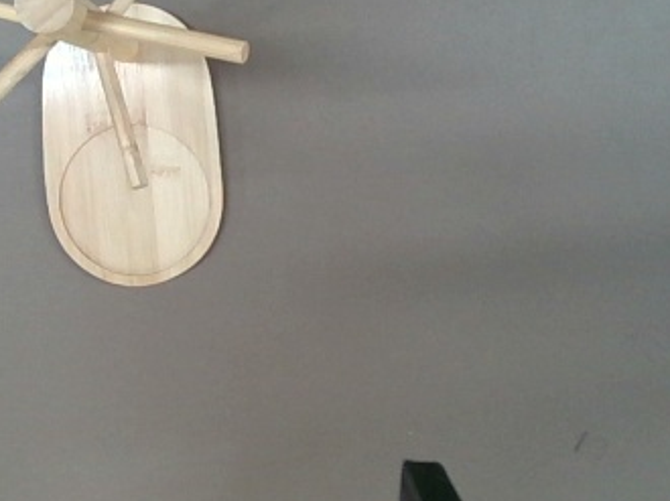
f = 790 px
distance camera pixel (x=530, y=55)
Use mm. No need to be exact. 634
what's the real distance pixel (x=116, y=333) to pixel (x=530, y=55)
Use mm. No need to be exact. 395
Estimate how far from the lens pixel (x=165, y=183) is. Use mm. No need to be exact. 600
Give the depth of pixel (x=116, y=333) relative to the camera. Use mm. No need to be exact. 627
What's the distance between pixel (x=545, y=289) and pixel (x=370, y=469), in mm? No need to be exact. 208
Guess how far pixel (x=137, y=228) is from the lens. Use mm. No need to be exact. 604
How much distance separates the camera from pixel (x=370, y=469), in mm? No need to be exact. 682
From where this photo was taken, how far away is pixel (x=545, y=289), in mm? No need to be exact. 673
